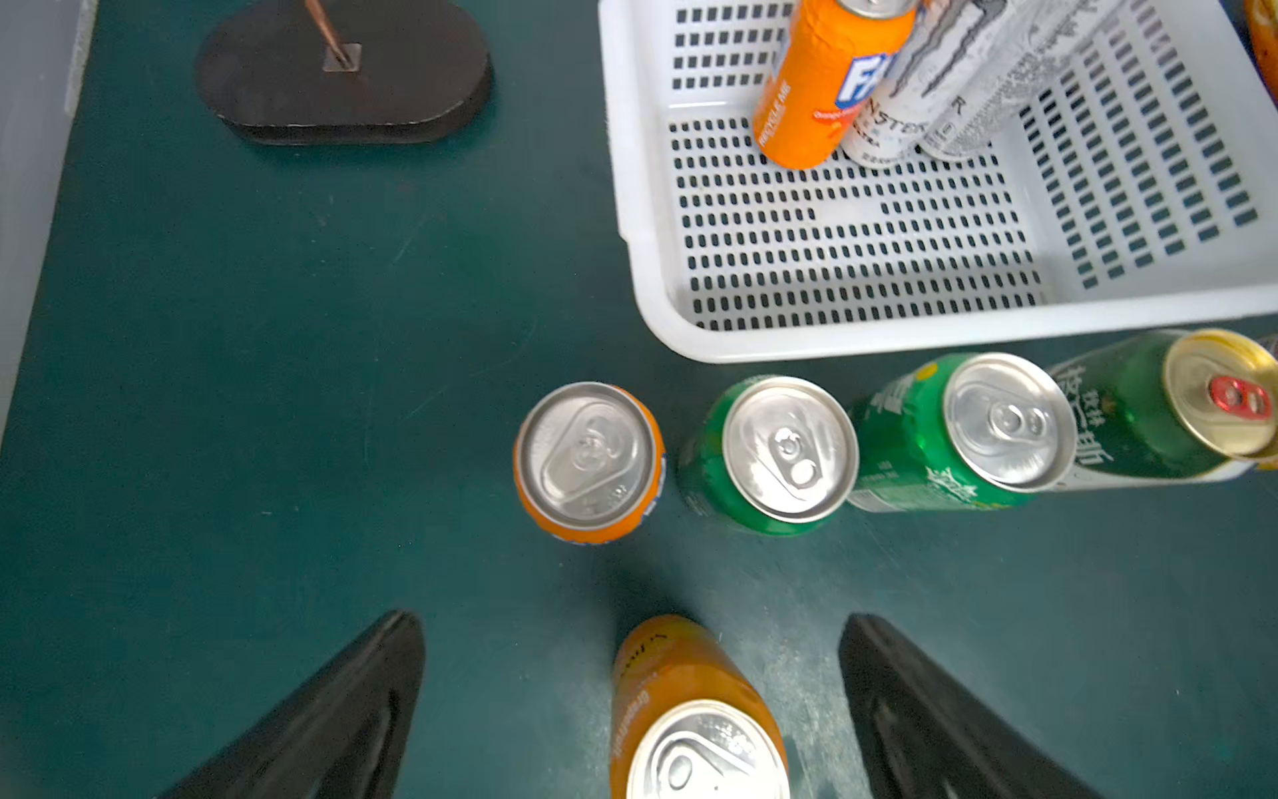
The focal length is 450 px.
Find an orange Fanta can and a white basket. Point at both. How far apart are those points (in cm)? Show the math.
Orange Fanta can: at (845, 42), depth ≈ 24.0 cm
White basket: at (1107, 223), depth ≈ 28.6 cm
Gap in the image plane ≈ 20.5 cm
Depth gap = 28.6 − 24.0 = 4.6 cm
Straight-line distance = √(gap in the image plane² + depth gap²) = √(20.5² + 4.6²) = 21.0 cm
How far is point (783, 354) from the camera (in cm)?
19.9
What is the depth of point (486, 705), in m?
0.251
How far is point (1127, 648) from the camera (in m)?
0.263
